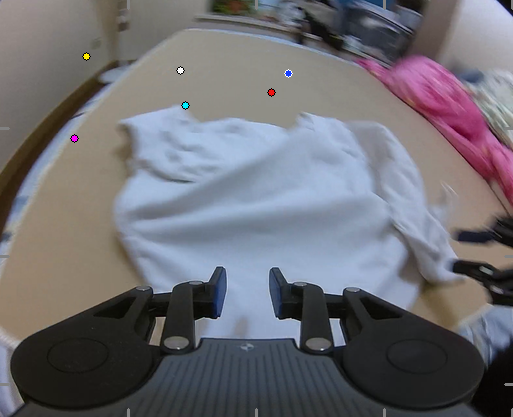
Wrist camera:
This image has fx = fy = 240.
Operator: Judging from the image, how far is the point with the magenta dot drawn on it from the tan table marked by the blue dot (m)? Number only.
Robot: 0.661
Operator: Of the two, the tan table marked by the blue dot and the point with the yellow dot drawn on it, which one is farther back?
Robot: point with the yellow dot drawn on it
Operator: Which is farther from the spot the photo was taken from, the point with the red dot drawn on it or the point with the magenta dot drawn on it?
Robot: point with the red dot drawn on it
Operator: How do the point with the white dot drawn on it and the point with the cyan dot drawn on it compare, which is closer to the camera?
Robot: point with the cyan dot drawn on it
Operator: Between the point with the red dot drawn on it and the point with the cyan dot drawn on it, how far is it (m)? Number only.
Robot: 0.232
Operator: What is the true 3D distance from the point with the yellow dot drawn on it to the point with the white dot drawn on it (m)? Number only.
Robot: 1.298
